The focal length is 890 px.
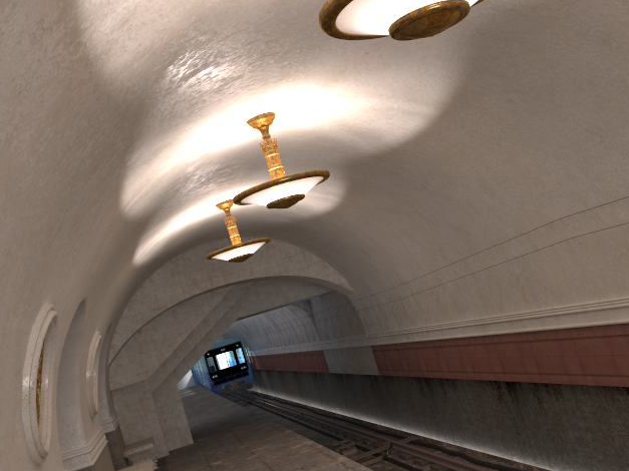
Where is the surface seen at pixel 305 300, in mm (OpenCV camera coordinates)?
(-228, 1670, 22969)

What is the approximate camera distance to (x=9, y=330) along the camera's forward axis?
5.63m

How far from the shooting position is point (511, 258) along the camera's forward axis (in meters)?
10.8

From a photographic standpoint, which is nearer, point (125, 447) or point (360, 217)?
point (360, 217)

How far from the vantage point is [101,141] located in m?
5.98

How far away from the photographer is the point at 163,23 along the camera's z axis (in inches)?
198

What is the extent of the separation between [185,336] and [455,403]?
21.0 feet

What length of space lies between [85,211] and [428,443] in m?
11.5

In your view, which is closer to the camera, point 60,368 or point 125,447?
point 60,368

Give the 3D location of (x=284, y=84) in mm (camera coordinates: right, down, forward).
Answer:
(-269, -1361, 8037)

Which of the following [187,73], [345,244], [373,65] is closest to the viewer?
[187,73]

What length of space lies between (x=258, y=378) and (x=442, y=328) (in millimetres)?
31304

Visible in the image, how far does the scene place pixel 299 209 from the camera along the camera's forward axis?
15.0 meters

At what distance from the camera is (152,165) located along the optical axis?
835cm

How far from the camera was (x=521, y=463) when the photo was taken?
41.8 ft

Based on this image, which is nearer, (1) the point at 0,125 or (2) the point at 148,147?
(1) the point at 0,125

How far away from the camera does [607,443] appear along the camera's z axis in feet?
33.2

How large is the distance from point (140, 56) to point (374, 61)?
2985 mm

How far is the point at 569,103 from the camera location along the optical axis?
743 centimetres

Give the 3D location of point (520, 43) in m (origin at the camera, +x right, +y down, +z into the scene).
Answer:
(1.60, -1.50, 6.89)

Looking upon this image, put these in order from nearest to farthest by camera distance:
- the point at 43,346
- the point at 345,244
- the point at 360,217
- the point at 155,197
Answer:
the point at 43,346
the point at 155,197
the point at 360,217
the point at 345,244

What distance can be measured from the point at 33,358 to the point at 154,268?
35.5 feet

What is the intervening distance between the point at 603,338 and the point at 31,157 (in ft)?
22.1
